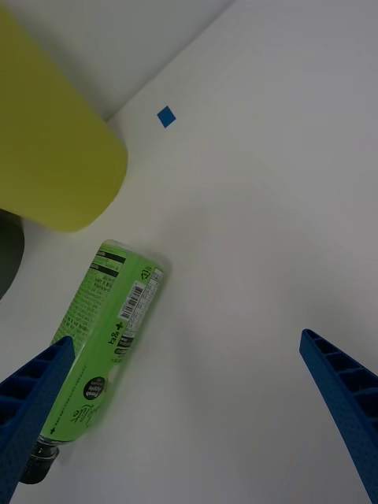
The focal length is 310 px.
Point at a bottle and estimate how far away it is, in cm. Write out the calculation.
Location: (109, 331)
Edge pixels: (25, 483), (136, 252)
Span in pixels = sqrt((136 - 25)^2 + (483 - 252)^2) = 256 px
Physical span: about 20.7 cm
Depth = focal length * physical span / span in pixels = 310 * 20.7 / 256 = 25.1 cm
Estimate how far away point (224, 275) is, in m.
0.27
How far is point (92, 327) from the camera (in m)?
0.25
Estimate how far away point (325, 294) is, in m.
0.22
